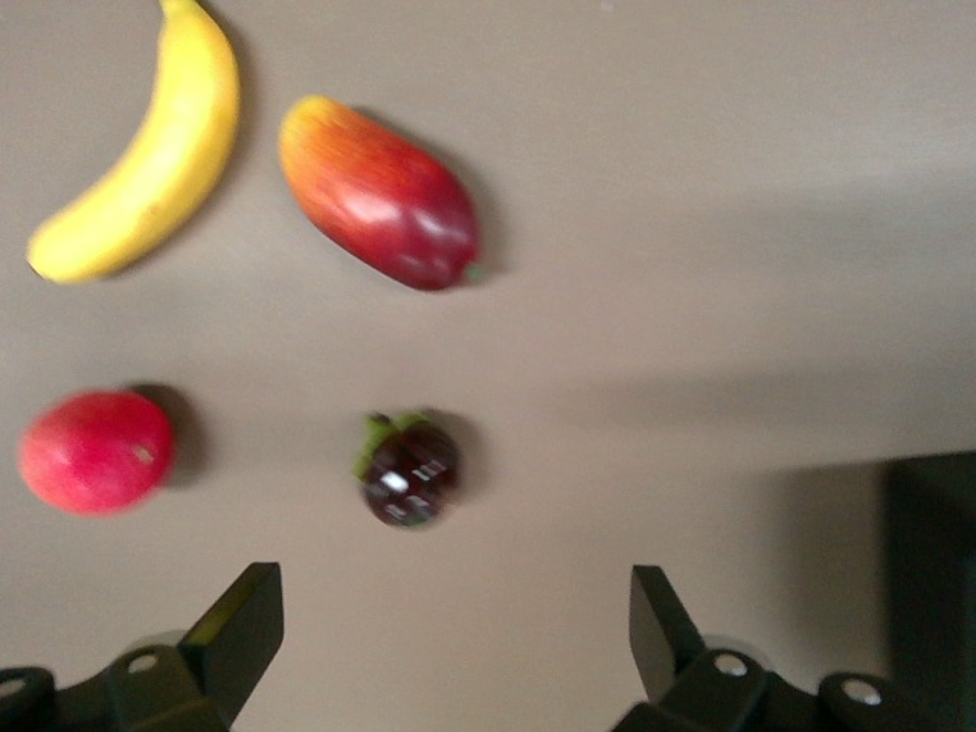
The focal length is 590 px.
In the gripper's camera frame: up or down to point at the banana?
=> up
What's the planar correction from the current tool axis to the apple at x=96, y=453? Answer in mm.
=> left: 217 millimetres, up: 1 millimetre
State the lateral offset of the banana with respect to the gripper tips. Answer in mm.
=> left: 163 millimetres
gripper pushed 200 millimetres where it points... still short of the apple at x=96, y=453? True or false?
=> false
